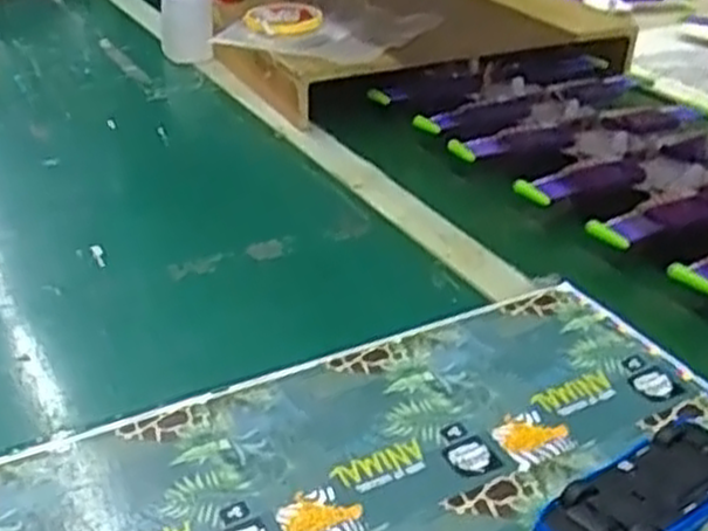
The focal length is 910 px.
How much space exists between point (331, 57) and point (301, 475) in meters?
0.55

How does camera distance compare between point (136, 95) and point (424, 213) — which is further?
point (136, 95)

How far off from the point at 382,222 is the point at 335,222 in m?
0.04

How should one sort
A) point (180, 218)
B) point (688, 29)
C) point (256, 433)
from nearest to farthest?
point (256, 433), point (180, 218), point (688, 29)

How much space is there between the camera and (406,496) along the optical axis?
1.685 ft

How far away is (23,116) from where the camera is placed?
0.96 m

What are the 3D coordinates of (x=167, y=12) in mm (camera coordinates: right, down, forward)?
(-229, -311, 1118)

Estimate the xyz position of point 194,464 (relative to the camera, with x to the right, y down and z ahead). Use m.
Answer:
(-0.094, 0.117, 0.528)

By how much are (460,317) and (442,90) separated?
417 millimetres

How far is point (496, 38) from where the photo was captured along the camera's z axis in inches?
42.16

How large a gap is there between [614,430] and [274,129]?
0.52m

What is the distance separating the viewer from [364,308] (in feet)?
2.18

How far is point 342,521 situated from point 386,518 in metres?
0.03

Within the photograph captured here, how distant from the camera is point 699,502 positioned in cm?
45.9

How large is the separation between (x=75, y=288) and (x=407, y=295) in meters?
0.26

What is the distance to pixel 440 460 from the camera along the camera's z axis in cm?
54.1

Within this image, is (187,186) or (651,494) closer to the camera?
(651,494)

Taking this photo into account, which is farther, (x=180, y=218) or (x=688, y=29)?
(x=688, y=29)

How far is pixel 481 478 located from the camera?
52.8cm

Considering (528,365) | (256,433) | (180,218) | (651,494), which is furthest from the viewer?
(180,218)

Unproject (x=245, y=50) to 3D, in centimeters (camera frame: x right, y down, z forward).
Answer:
(-12.2, -24.1, 102.3)

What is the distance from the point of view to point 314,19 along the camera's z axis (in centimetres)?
103.5

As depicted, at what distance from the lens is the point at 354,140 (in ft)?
3.22
